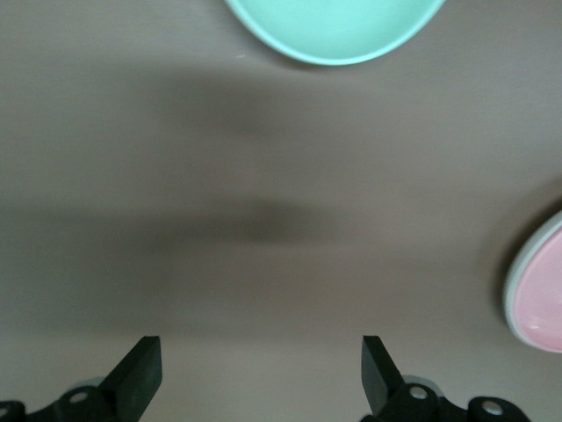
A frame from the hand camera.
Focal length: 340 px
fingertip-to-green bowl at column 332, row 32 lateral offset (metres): 0.04 to the right
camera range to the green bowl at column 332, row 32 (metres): 0.22
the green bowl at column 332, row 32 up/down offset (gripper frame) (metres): 0.18 up
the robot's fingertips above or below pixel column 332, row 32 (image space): below
